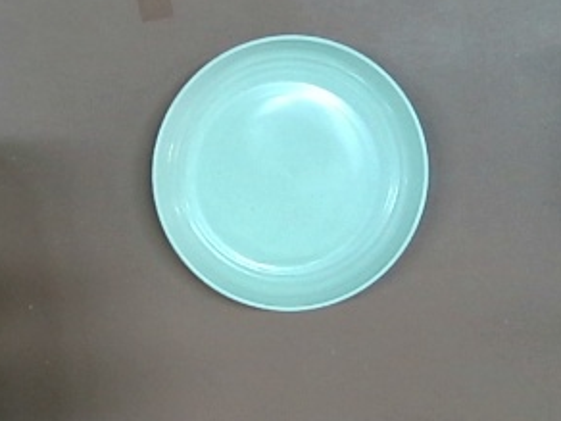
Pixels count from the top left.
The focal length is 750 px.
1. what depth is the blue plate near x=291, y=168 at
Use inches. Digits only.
22.0
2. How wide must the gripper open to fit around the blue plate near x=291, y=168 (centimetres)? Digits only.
20.1
